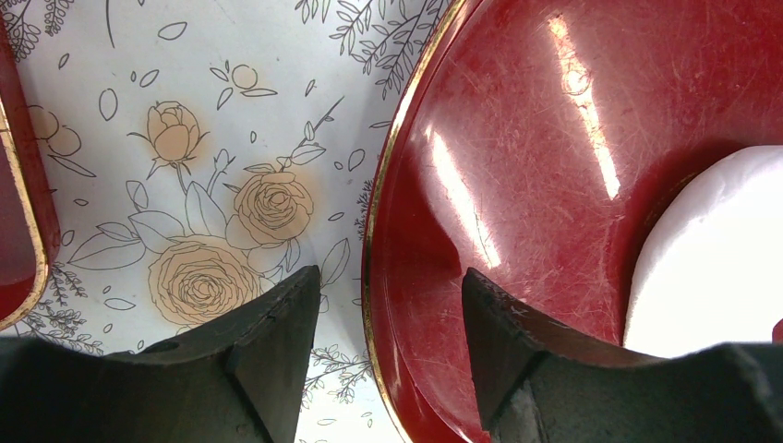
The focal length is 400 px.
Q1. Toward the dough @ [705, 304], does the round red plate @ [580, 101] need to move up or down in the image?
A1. down

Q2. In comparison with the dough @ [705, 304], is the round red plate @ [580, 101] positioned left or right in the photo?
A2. left

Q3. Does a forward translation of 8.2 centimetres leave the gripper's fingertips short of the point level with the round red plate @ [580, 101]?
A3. no

